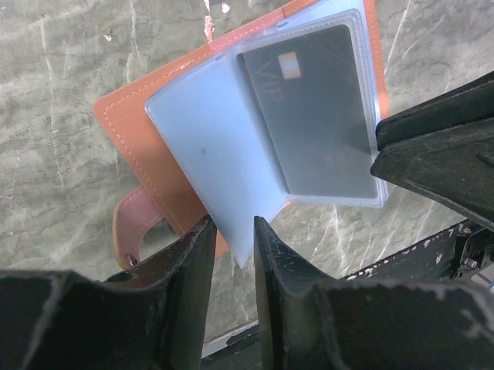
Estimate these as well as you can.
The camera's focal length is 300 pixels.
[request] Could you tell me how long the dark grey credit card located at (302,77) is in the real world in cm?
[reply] My estimate is 7.7 centimetres.
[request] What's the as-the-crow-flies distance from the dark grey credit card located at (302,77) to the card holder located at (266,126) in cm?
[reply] Just about 3.6 centimetres.
